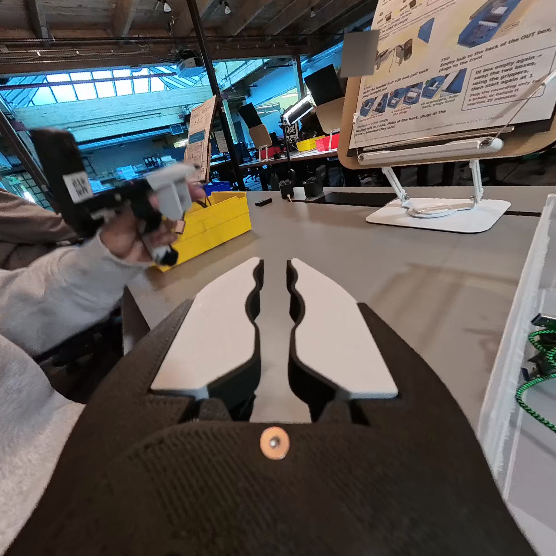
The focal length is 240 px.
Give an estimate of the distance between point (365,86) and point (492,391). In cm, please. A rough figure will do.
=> Roughly 55 centimeters in a straight line.
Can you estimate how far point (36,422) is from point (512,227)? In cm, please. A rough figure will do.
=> About 68 centimeters.
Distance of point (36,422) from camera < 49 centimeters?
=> yes
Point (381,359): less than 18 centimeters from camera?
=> yes
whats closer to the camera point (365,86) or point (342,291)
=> Looks like point (342,291).
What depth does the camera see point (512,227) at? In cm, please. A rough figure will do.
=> Somewhere near 40 centimeters.
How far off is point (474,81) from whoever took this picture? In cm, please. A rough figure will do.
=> Estimated at 34 centimeters.
